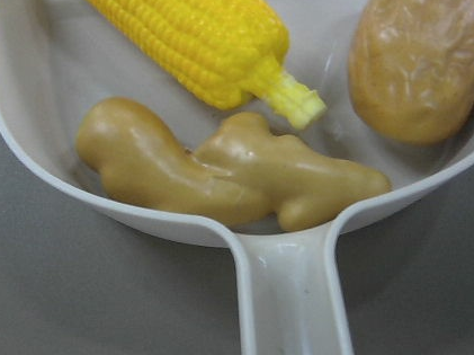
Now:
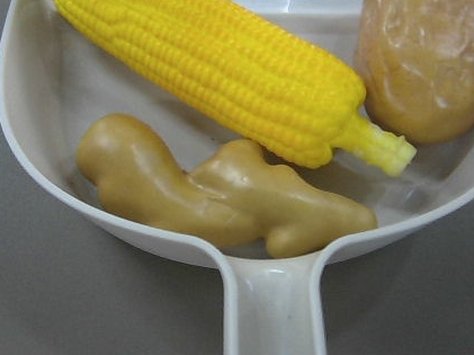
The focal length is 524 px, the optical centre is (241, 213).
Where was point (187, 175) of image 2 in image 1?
[190, 154]
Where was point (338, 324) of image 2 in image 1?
[363, 291]
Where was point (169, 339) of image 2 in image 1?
[191, 326]
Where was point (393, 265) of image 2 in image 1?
[414, 225]
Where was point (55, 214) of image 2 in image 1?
[62, 212]
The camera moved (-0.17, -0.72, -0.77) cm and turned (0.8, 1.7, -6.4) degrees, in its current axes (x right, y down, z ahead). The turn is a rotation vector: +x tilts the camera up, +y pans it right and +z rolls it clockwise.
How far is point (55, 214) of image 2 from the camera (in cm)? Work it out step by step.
Match in image 1: (62, 212)
Lens distortion: small
With the camera's turn undone = (62, 212) rotated by (-0.8, -1.7, 6.4) degrees = (45, 198)
Parallax in y = 198 - 214 = -16 px
Pixels from centre = 198 - 213 = -15 px
Depth = (focal length * move down - pixels from centre * move ahead) / parallax = (524 * (-0.72) - (-15) * (-0.77)) / (-16) = (-377.28 - 11.55) / (-16) = -388.83 / (-16) = 24.3 cm
